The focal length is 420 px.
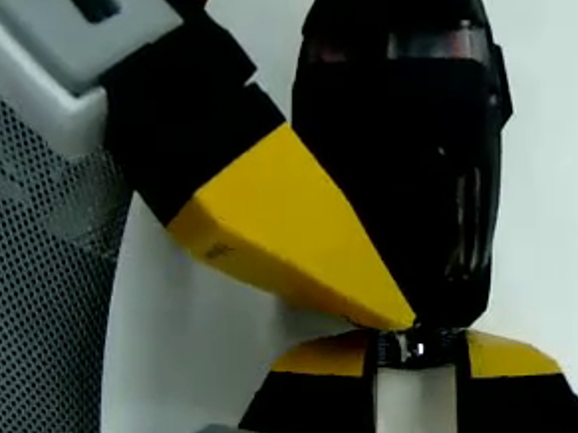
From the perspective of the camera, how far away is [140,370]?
0.157 metres

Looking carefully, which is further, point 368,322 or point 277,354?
point 277,354

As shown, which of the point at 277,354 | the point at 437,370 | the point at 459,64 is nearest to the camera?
the point at 459,64

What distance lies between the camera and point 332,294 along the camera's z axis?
0.073m

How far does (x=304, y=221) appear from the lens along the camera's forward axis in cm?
6.8

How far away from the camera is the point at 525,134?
0.142 m

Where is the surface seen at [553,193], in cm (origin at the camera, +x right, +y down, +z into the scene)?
(9.4, -0.6, 13.0)

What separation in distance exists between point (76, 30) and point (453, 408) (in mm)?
135

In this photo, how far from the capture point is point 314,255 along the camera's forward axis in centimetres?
6.9

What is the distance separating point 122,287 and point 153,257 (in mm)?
21

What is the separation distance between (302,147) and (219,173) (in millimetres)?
15

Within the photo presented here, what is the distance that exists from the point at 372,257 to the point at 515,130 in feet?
0.354

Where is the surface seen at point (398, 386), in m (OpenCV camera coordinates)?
(0.031, 0.056, 0.125)

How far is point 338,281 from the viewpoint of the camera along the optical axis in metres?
0.072

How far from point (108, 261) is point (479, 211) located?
17.5cm

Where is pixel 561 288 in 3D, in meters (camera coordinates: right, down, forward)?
(0.087, 0.028, 0.117)

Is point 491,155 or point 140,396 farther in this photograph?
point 140,396

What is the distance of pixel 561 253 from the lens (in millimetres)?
121

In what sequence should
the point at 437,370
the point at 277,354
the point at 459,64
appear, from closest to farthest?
the point at 459,64
the point at 437,370
the point at 277,354

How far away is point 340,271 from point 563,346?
3.61 inches

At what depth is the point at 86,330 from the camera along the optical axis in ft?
0.597

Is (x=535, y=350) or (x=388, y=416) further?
(x=388, y=416)

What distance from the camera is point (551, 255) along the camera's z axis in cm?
12.2
